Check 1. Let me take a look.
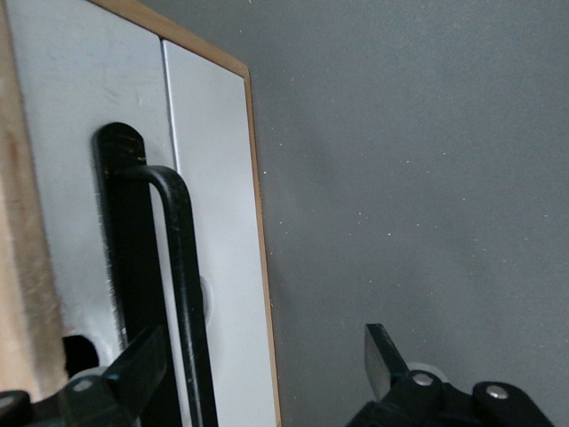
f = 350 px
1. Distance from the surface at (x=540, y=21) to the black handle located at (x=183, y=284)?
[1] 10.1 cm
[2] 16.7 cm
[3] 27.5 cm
3
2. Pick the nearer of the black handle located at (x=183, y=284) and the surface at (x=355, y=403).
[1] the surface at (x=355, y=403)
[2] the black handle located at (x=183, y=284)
2
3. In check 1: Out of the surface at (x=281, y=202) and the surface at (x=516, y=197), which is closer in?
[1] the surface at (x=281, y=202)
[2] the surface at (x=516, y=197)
2
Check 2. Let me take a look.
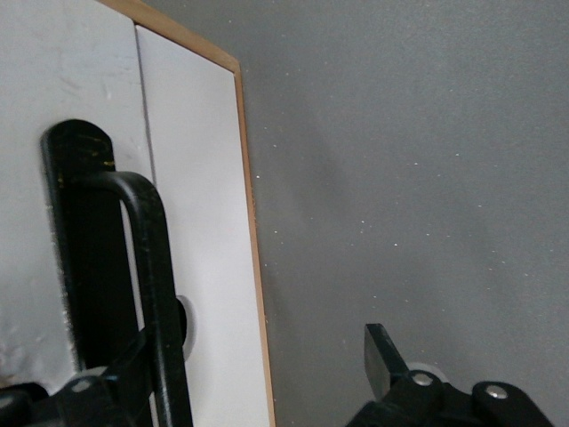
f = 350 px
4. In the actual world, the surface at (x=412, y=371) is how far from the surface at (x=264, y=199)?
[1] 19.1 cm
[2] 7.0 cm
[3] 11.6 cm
1
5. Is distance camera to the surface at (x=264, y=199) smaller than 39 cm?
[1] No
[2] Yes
2
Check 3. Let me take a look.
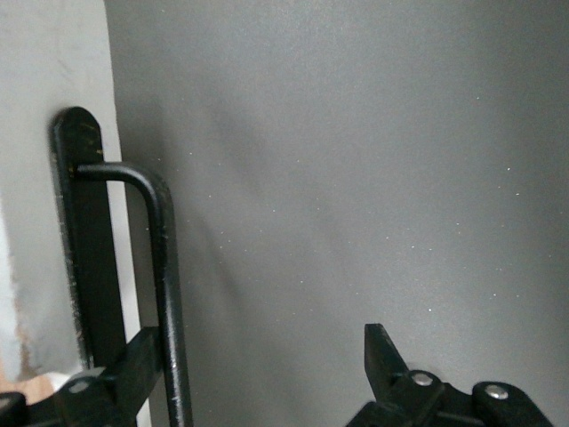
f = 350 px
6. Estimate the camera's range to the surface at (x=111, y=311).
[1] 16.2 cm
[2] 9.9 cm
1
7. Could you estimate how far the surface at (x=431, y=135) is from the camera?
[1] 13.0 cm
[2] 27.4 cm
2
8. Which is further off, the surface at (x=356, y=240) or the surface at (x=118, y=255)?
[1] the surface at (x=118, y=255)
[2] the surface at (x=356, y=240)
2
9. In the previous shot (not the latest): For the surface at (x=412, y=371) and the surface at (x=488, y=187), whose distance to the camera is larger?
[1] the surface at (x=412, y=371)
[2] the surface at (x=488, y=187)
2
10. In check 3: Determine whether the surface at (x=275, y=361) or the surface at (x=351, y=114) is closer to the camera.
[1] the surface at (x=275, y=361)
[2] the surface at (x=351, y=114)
2
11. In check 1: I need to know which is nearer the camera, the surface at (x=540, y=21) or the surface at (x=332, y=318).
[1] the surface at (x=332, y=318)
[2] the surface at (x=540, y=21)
2
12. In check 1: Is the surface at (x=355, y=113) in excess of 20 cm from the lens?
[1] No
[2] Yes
2
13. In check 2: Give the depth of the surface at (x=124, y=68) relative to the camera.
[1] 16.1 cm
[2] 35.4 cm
1
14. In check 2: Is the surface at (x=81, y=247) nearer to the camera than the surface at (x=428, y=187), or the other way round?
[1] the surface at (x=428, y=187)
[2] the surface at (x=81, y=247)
2
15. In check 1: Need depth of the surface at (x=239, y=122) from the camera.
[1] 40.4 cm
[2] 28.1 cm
2
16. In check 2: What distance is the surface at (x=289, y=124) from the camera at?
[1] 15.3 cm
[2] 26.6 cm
2
